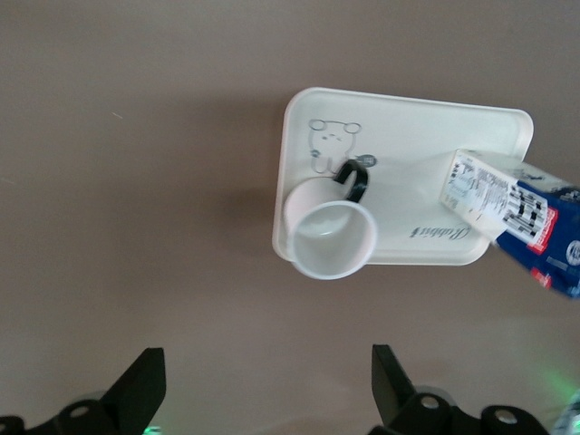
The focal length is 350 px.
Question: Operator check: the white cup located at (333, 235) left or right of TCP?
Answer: right

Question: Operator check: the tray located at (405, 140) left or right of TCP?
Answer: right

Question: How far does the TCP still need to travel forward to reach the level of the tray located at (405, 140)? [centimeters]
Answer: 26.6

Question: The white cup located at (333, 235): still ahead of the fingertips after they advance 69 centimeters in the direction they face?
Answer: No

